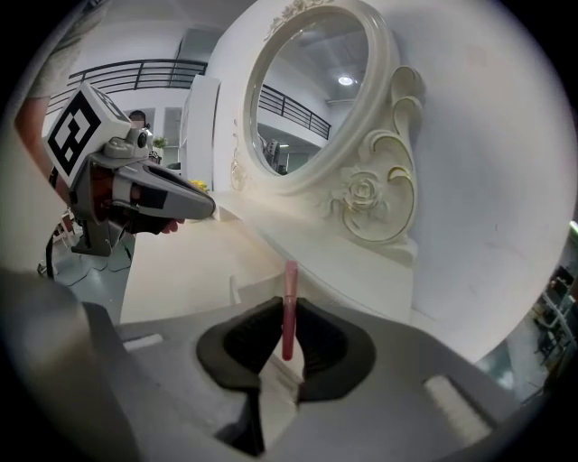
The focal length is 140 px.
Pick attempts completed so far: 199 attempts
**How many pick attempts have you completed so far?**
I have completed 199 pick attempts so far.

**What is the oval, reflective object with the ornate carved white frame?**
Mirror

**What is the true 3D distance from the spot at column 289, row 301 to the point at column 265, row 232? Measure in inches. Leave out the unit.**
6.4

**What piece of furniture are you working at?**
A white dressing table

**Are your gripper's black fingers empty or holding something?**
Holding a slim pink object

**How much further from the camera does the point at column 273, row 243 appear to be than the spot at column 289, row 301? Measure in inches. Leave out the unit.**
4.8

